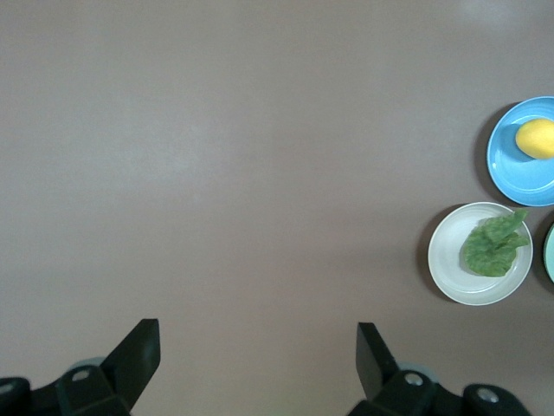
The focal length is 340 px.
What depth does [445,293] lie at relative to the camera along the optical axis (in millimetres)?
628

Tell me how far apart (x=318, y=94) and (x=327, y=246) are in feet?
0.931

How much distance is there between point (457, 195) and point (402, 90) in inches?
8.82

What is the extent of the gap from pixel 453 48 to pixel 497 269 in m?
0.421

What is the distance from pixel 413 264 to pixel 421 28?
1.442 ft

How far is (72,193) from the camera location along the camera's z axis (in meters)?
0.631

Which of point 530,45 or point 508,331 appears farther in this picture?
point 508,331

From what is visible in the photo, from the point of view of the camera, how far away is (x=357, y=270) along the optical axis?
0.651 metres

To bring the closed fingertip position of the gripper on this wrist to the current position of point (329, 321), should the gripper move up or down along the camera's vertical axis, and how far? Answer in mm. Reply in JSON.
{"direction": "down", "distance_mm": 153}

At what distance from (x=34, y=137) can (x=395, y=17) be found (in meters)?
0.700

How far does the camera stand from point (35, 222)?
0.636 m

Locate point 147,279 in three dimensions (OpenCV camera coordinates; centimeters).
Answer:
(-25.7, 13.2, 65.0)

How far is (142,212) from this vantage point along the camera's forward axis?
25.06 inches

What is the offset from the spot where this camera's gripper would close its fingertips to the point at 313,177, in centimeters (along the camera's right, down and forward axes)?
(7.4, -12.7, 46.7)

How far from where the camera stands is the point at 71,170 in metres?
0.626

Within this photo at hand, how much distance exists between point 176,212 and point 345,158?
1.104 feet

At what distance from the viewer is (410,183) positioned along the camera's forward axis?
2.083 feet

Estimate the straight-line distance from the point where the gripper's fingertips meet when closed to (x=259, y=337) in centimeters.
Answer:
53.4

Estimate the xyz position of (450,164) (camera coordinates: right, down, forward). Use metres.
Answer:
(0.324, -0.090, 0.632)

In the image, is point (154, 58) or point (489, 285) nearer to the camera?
point (154, 58)

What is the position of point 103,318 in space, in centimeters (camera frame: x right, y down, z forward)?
(-34.8, 21.0, 65.7)

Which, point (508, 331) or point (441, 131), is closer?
point (441, 131)

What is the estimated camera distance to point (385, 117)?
62.2 cm

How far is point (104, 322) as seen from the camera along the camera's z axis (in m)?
0.658

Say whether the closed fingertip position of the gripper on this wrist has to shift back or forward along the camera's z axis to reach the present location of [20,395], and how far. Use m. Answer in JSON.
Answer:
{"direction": "back", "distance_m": 0.065}
